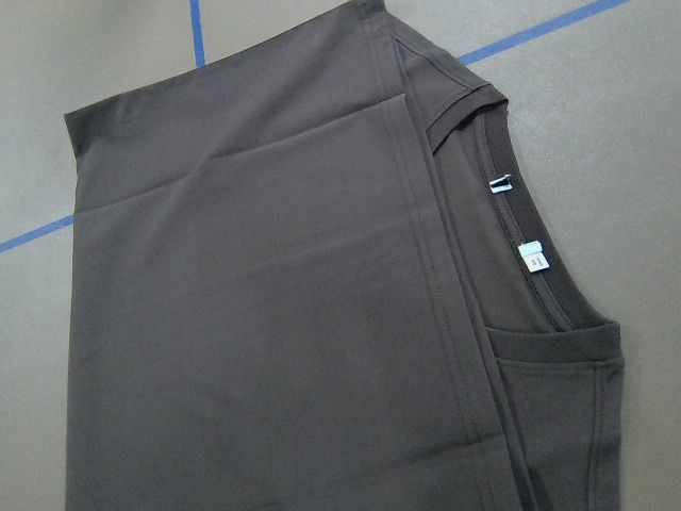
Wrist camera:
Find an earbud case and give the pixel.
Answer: This image doesn't seem to have an earbud case in it.
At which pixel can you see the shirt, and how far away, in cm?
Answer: [266, 318], 35.2 cm
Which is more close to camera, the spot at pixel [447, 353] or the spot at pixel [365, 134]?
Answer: the spot at pixel [447, 353]
